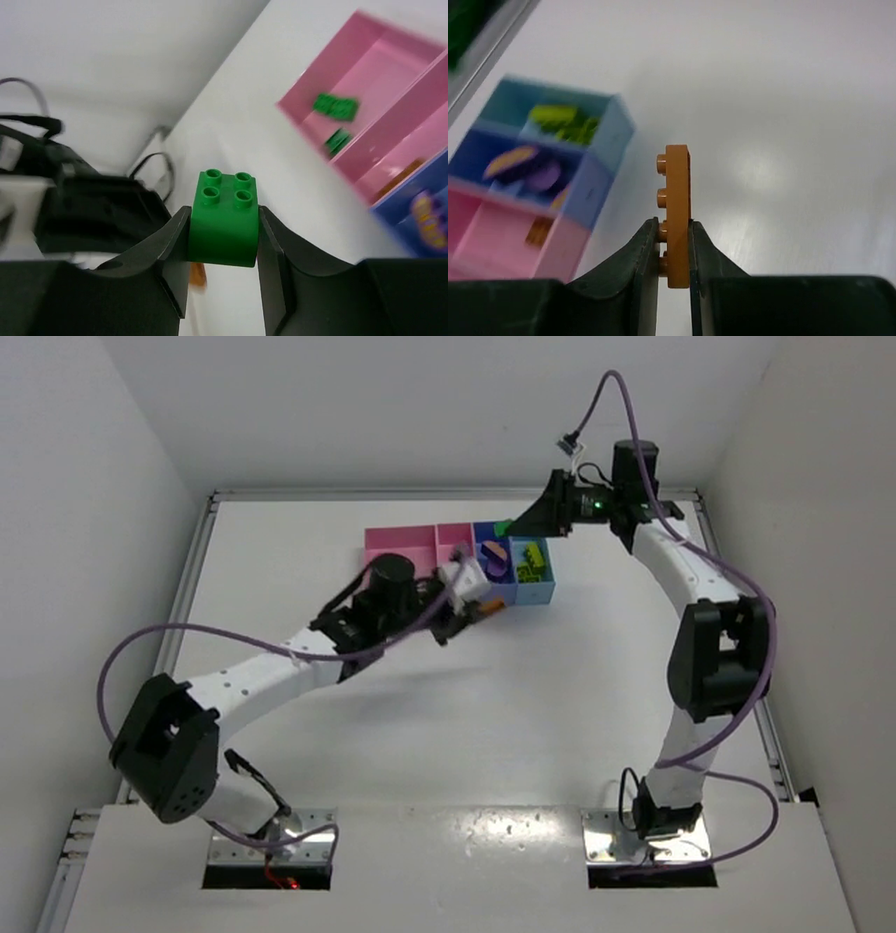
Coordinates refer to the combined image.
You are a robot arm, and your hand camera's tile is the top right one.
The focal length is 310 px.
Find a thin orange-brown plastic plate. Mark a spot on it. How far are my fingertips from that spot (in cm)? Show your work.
Where the fingertips would meet: at (675, 227), depth ≈ 14.9 cm
Thin orange-brown plastic plate: at (676, 198), depth ≈ 13.5 cm
Ahead = object depth − fingertip depth = 13.5 − 14.9 = -1.4 cm
Right of the fingertips ≈ 0.1 cm
Down from the fingertips ≈ -1.5 cm
Distance = √(ahead² + right² + down²) = √((-1.4)² + 0.1² + (-1.5)²) = 2.1 cm
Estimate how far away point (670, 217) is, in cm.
13.5
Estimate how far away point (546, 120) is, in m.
0.40
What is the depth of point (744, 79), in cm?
42.4
